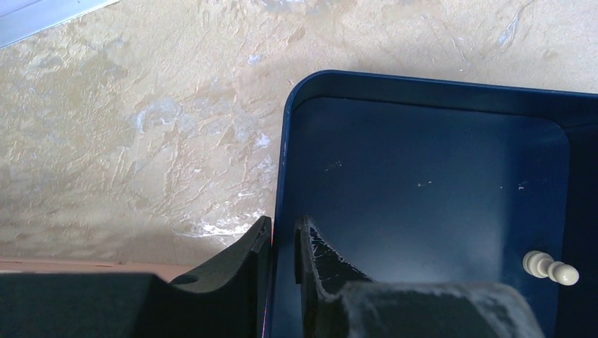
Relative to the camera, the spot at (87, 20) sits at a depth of 19.8 cm.
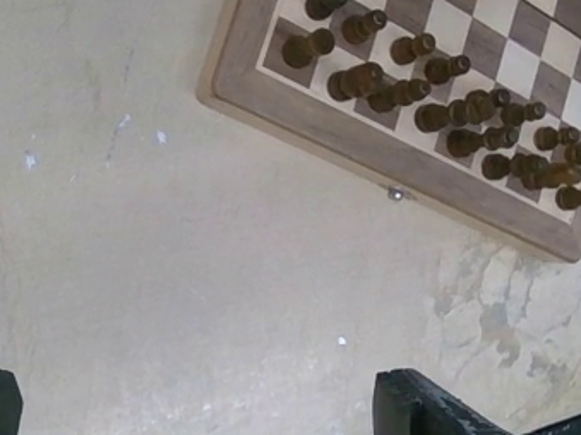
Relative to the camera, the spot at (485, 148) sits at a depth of 43.9 cm.
